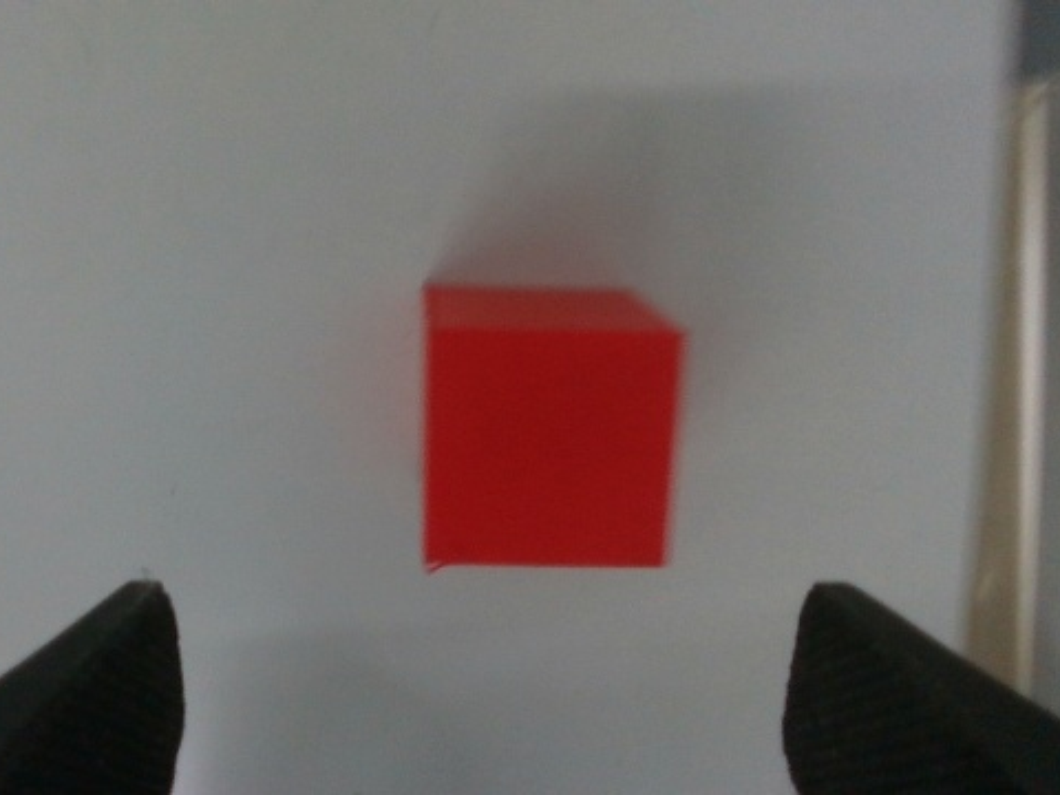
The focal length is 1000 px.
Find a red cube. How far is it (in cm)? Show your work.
Position in the image: (548, 427)
Endpoints: (422, 420), (679, 420)
Size in the image = 679 - 422 = 257 px
Physical size ≈ 4.8 cm
Depth = focal length × physical size / size in the image = 1000 × 4.8 / 257 = 18.7 cm
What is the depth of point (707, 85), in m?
0.228
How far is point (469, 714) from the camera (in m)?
0.263
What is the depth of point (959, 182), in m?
0.236
